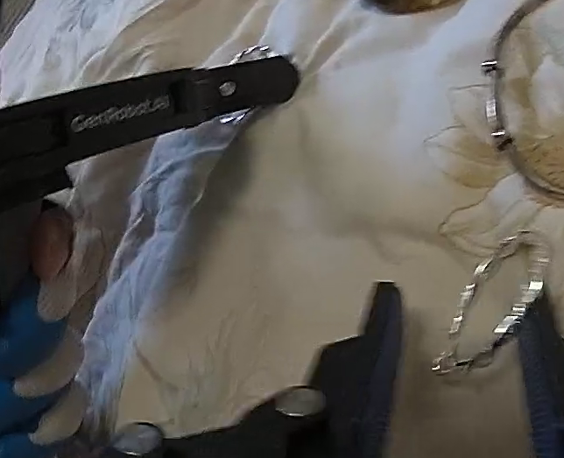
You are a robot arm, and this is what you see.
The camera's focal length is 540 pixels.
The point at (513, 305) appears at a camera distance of 120 mm.
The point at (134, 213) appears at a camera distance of 257 mm.
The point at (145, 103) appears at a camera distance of 148 mm.
